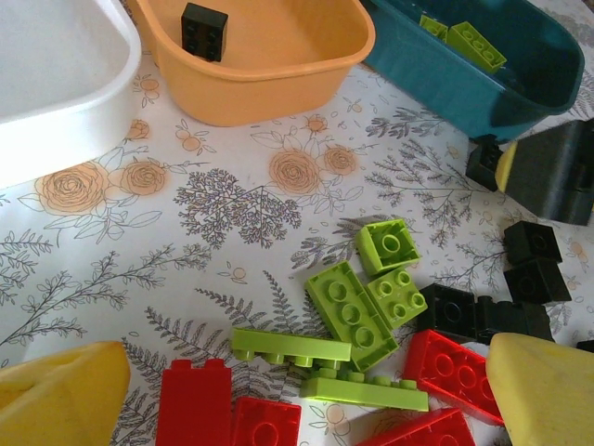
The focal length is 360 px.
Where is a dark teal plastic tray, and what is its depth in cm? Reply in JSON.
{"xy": [499, 104], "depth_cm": 29.9}
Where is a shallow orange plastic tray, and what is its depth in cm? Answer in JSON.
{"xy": [291, 50], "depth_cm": 32.9}
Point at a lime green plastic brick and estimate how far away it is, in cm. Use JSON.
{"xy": [345, 307], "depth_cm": 22.5}
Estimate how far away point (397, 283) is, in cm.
23.2
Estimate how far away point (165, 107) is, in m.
0.268
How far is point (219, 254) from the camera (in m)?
0.230
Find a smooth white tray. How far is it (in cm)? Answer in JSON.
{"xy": [69, 51], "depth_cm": 26.1}
